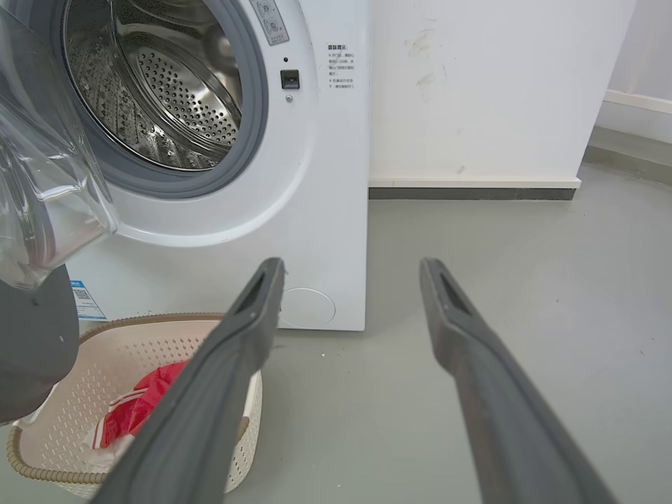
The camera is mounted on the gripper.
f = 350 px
The surface at (238, 383) vs the machine at pixel (326, 210): is the first one nearer the camera?
Yes
What depth would a depth sensor at the camera report for the surface at (591, 103)? [cm] Round it. Number only.
92
